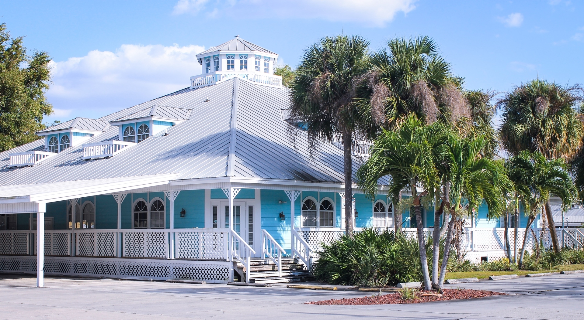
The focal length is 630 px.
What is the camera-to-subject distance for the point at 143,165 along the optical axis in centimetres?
2211

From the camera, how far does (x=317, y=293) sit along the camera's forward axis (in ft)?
50.2

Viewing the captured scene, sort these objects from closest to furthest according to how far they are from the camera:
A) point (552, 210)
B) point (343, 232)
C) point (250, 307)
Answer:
point (250, 307) → point (343, 232) → point (552, 210)

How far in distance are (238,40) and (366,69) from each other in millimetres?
15244

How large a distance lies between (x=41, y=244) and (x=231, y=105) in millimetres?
10582

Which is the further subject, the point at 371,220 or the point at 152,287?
the point at 371,220

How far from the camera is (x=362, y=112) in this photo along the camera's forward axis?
18250 mm

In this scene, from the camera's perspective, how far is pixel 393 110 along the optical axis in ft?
59.1

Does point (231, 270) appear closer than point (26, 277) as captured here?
Yes

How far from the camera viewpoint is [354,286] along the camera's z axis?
55.7ft

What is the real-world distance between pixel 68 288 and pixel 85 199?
339 inches

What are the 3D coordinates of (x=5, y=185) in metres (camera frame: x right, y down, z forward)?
(-11.85, 1.08, 25.92)

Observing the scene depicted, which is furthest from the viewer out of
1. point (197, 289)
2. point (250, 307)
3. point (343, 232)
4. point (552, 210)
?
point (552, 210)

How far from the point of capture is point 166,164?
70.2 ft

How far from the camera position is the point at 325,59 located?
65.8ft

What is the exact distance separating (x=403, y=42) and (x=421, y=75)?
120 centimetres

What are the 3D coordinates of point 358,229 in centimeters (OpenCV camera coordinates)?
(244, 255, 2288)

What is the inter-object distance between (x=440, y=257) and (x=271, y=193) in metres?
6.07

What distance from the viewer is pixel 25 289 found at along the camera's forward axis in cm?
1684

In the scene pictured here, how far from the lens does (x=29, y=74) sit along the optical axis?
1655 inches

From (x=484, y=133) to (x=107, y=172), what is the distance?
13.5 metres

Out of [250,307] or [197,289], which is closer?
[250,307]

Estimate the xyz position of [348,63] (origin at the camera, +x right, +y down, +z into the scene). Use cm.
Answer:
(182, -310, 2005)
